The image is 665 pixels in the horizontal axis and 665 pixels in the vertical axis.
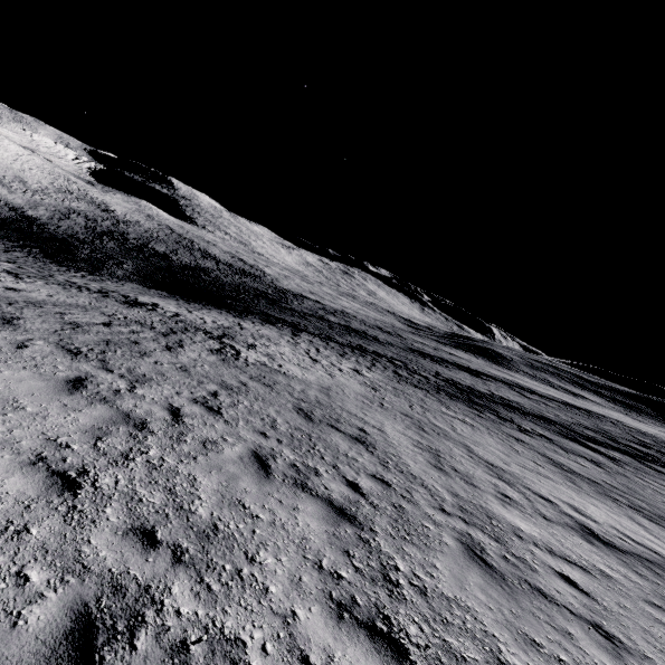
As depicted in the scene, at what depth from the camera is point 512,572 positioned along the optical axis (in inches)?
243

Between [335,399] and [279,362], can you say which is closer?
[335,399]

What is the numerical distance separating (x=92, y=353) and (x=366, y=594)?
8898 millimetres

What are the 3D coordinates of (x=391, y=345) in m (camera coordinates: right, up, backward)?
(7.98, -1.87, -49.03)

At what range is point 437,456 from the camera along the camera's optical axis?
11411mm

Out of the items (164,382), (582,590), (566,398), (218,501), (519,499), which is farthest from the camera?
(566,398)

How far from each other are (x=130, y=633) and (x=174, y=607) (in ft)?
1.40

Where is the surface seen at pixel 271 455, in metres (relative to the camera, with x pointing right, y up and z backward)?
(-1.24, -2.46, -7.17)

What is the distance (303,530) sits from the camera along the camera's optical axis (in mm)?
5173

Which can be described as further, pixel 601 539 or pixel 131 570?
pixel 601 539

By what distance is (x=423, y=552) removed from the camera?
18.9 ft

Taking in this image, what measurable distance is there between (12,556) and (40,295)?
52.5 feet

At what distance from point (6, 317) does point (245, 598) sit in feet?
36.0

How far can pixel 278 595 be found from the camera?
12.8 feet

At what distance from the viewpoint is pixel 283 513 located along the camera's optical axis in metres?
5.39

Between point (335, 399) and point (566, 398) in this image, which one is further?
point (566, 398)

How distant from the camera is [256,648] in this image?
3241 mm

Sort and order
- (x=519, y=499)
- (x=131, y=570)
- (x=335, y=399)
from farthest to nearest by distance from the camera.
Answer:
(x=335, y=399) → (x=519, y=499) → (x=131, y=570)

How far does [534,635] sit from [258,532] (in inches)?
151

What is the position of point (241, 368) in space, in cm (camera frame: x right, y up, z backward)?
(-356, -141, -1392)

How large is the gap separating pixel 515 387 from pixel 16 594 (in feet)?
144

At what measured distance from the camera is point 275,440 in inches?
314

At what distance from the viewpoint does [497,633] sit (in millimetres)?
4606
